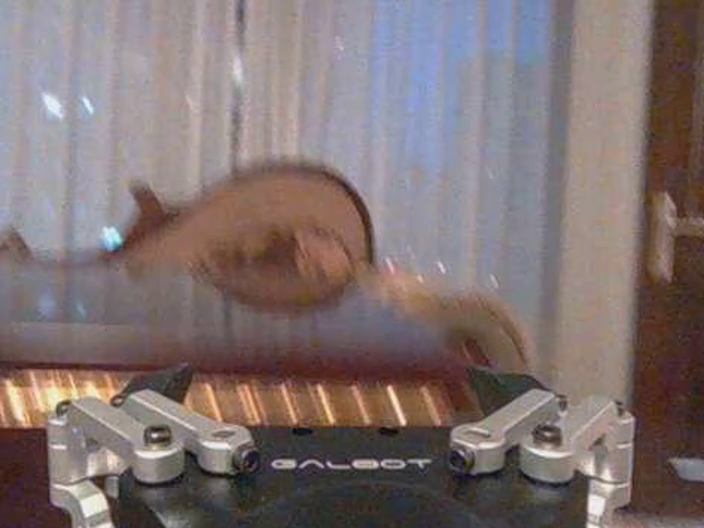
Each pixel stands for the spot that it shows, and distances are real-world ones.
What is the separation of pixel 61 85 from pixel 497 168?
78.07 inches

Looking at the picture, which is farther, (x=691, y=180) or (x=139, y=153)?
(x=139, y=153)

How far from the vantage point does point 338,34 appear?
257.9 cm

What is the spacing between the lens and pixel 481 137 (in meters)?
2.728

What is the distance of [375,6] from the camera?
260.9 cm

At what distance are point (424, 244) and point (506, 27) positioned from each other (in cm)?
108.8

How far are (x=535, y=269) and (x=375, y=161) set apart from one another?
0.904 meters

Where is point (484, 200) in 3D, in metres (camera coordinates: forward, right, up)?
(2.747, 0.609, 0.300)

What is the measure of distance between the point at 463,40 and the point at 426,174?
649 millimetres

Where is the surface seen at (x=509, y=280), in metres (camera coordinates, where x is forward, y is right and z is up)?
(2.775, 0.727, -0.073)

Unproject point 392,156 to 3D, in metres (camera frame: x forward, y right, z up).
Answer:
(2.662, 0.180, 0.491)

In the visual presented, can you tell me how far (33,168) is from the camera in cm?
237.9

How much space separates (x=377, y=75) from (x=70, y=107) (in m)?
1.360

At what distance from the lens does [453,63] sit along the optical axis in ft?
8.843

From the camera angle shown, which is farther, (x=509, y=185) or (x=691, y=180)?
(x=509, y=185)

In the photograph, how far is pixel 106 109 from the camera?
2.410m

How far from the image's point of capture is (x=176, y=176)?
248.1 cm

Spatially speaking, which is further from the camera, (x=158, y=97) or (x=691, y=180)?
(x=158, y=97)

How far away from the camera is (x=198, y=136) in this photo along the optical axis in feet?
8.123

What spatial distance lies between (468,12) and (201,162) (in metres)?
1.413

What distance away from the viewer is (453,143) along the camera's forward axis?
270.9 cm
